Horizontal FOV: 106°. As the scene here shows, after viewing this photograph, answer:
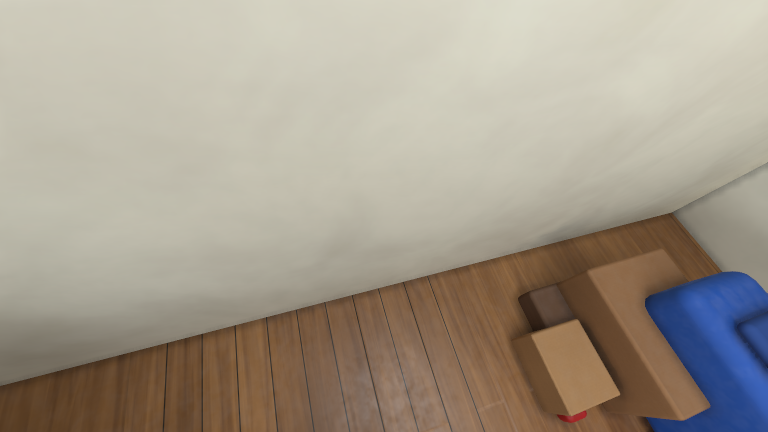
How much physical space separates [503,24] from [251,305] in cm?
113.8

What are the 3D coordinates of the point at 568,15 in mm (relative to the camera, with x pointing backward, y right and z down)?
(-408, 257, -279)

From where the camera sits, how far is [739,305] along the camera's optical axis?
3.332 ft

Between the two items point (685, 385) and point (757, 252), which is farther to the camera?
point (757, 252)

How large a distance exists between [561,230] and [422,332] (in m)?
0.86

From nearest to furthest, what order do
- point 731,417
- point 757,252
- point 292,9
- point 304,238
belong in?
point 292,9, point 304,238, point 731,417, point 757,252

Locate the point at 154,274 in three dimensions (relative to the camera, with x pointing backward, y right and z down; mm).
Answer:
(-699, -548, 140)

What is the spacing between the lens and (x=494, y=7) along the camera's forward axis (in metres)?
0.37

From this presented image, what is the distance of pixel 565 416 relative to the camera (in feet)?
3.88

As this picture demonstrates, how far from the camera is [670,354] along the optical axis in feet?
3.56

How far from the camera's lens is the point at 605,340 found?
3.946 ft

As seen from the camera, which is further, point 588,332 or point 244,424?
point 588,332

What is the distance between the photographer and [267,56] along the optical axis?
34.0 centimetres

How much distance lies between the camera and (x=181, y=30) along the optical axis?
0.29 metres

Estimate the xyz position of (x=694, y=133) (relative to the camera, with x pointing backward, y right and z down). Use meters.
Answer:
(-0.890, 0.943, -0.250)

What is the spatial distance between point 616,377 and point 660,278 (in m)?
0.46

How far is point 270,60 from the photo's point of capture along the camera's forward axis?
0.34 metres

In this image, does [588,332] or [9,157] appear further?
[588,332]

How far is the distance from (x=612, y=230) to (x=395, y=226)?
1623mm

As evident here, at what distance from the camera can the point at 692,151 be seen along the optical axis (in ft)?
3.35

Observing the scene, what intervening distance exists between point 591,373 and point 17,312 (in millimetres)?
1791

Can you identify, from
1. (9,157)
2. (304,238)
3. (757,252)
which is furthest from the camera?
(757,252)

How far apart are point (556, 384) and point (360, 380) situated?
774mm
